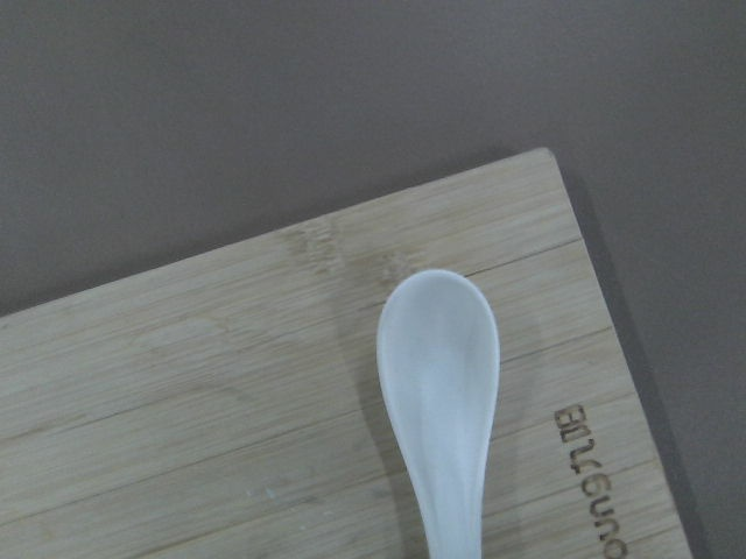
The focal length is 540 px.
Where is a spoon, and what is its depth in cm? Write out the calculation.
Location: (438, 344)
Edge pixels: (388, 414), (493, 414)
Size in pixels = 493 - 388 = 105 px
Physical size: about 3.2 cm
Depth = focal length * physical size / size in pixels = 540 * 3.2 / 105 = 16.5 cm
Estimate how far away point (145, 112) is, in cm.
19.6
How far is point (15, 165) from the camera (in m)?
0.19
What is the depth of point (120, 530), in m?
0.17
